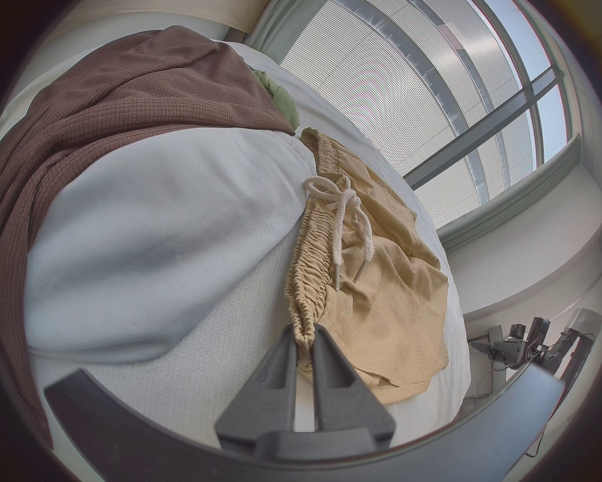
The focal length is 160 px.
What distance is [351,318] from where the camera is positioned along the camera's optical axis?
127 mm

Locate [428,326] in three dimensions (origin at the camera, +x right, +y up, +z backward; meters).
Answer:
(0.229, -0.152, -0.225)

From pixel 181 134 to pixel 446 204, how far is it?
1.908 m

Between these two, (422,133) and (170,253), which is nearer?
(170,253)

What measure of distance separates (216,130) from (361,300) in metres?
0.171

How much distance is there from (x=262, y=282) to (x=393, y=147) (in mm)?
1438

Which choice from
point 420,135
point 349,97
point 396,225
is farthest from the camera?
point 420,135

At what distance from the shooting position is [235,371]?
71 mm

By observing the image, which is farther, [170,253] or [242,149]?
[242,149]

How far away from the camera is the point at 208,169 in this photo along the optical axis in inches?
2.89

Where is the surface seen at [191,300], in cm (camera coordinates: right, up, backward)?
(-5.4, -2.9, -6.7)

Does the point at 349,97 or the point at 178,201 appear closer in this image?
the point at 178,201

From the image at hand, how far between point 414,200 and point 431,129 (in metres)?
0.675

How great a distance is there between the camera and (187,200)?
0.065 m

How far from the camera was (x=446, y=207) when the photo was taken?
1253 millimetres

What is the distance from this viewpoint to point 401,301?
8.07 inches

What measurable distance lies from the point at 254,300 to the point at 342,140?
1.467ft

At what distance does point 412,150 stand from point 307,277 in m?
1.504

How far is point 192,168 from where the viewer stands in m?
0.066

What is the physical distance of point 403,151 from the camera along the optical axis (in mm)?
1065

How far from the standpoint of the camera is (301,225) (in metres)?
0.136

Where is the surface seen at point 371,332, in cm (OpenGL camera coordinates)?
(7.0, -9.0, -14.0)

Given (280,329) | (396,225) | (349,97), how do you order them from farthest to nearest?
(349,97) > (396,225) > (280,329)
